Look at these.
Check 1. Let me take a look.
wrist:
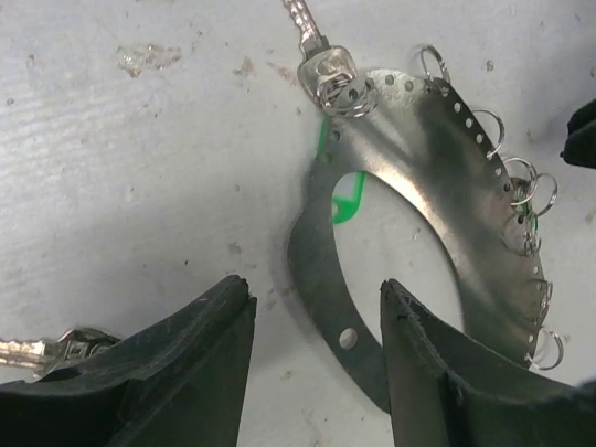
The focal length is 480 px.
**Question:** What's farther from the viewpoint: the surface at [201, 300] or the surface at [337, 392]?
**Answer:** The surface at [337, 392]

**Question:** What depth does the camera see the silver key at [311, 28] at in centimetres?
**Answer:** About 19 cm

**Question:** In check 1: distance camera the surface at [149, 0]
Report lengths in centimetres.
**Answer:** About 17 cm

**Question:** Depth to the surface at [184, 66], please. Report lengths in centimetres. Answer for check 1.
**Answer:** About 18 cm

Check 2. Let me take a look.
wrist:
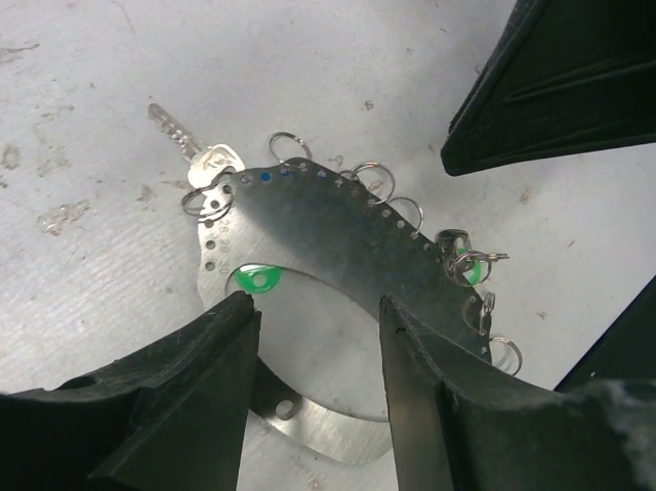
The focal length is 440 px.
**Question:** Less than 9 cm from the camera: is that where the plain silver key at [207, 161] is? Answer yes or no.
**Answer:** No

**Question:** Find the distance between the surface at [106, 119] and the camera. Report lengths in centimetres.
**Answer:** About 20 cm

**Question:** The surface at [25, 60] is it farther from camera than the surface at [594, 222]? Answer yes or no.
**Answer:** No

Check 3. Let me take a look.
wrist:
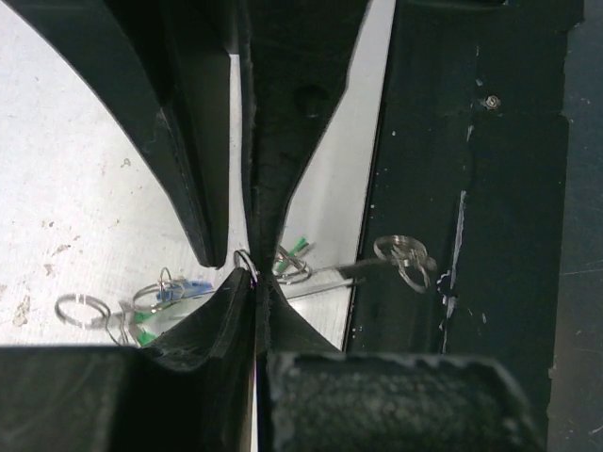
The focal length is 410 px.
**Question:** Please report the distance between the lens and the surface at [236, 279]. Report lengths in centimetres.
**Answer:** About 13 cm

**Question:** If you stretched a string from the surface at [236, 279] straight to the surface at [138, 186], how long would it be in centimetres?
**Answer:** About 20 cm

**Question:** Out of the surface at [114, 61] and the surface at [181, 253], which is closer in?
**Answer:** The surface at [114, 61]

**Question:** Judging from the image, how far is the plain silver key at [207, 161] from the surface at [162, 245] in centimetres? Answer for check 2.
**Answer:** About 5 cm

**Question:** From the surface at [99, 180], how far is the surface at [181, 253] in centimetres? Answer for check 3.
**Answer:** About 8 cm

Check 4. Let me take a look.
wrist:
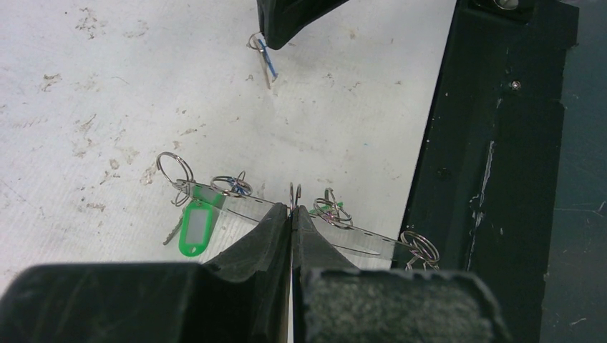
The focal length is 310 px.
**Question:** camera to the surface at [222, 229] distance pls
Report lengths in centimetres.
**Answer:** About 26 cm

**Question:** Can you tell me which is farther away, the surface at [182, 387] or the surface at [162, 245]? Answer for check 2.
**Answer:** The surface at [162, 245]

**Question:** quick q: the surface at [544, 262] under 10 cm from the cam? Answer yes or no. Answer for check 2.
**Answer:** No

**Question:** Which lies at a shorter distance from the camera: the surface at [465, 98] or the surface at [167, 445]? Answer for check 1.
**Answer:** The surface at [167, 445]

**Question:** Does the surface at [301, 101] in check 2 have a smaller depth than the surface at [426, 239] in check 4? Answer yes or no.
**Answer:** Yes

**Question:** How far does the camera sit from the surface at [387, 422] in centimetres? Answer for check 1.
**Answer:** About 21 cm

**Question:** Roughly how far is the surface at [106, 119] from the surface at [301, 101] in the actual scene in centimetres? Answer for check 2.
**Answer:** About 9 cm

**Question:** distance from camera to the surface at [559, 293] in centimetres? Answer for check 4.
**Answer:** About 27 cm

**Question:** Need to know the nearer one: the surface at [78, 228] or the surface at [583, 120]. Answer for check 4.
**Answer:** The surface at [78, 228]

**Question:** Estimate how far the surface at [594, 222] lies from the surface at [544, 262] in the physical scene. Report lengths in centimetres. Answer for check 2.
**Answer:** About 5 cm

